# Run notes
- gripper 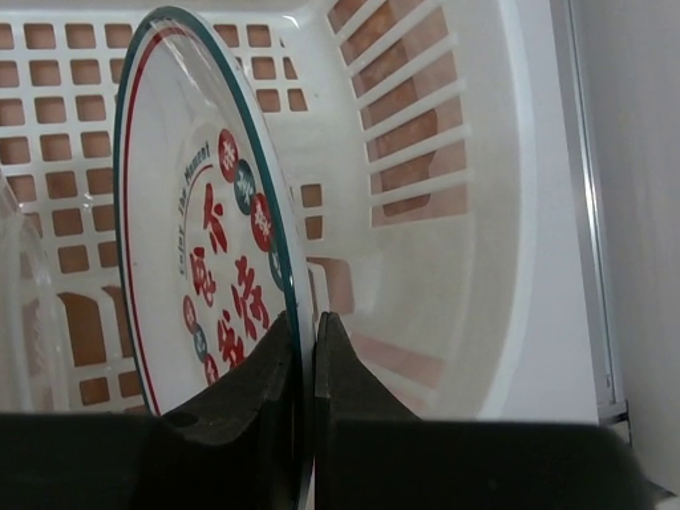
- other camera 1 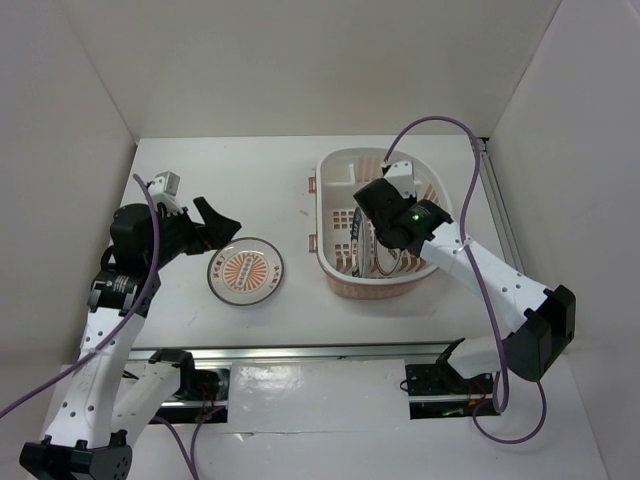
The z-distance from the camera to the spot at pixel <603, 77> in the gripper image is 47.9 centimeters.
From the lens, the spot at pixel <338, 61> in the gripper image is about 34.1 centimeters away.
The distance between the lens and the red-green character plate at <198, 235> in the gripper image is 21.0 centimeters.
